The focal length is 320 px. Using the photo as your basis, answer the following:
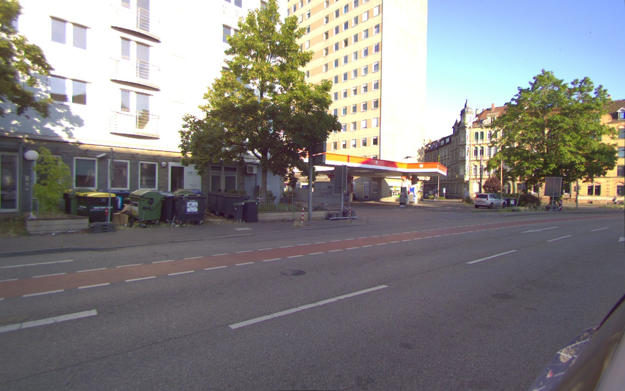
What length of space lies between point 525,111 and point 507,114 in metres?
6.77

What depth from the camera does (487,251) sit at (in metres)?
8.66

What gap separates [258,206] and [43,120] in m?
11.1

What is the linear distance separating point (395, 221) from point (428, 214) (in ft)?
19.8

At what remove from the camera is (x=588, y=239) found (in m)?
11.0

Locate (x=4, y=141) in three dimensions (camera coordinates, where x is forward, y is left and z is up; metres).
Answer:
(14.74, 13.88, 2.20)

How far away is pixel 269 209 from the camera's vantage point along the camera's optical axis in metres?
17.0

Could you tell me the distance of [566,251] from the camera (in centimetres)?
876

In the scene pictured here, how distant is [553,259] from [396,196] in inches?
1728

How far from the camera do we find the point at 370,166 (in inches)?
1234

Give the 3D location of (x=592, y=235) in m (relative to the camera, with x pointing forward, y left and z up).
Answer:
(12.44, -10.94, -1.60)

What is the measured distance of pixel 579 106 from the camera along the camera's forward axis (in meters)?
36.9

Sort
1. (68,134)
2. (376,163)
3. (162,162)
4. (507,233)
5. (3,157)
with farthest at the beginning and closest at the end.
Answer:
(376,163) > (162,162) > (68,134) > (3,157) > (507,233)

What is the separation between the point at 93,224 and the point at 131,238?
178cm

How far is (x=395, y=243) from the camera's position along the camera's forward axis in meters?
10.1

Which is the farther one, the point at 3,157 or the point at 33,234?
the point at 3,157

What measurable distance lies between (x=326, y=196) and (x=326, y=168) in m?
13.8

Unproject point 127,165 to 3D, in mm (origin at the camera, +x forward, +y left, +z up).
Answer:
(18179, 10171, 1427)

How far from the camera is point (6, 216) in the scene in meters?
13.4

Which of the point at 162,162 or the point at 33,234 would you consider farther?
the point at 162,162

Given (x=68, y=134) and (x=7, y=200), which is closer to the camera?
(x=7, y=200)

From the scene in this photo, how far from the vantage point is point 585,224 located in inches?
659

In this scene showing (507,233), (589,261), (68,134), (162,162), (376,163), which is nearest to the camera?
(589,261)
